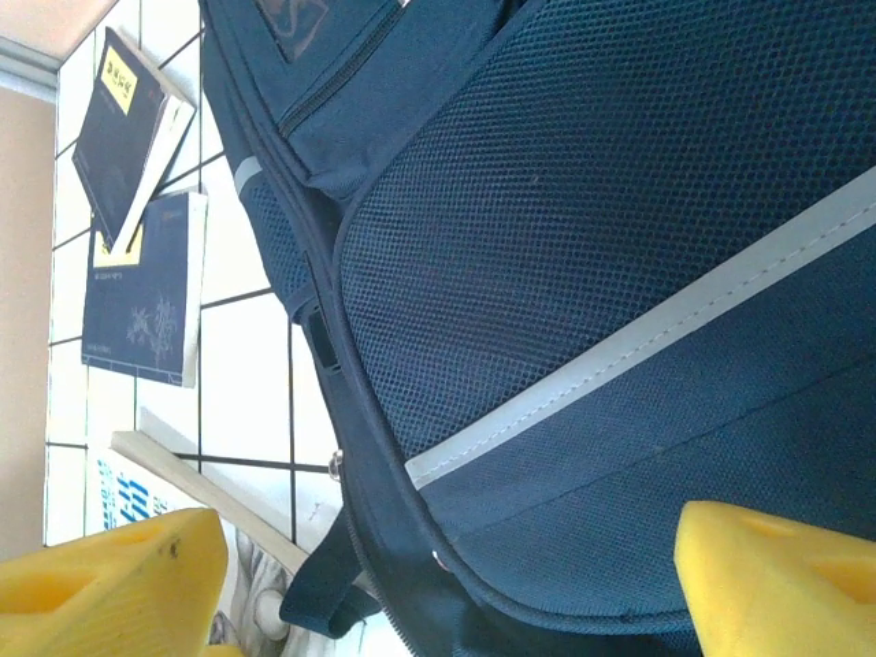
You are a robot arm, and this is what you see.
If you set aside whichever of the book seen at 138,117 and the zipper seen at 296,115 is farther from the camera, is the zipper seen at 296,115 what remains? Yes.
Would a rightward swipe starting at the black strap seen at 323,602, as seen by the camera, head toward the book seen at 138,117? No.
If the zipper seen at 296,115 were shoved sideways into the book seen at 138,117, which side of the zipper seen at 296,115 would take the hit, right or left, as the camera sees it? Left.
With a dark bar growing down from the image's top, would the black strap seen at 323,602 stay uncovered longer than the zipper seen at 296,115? Yes.
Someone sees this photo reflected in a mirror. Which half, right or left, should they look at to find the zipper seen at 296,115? Right.
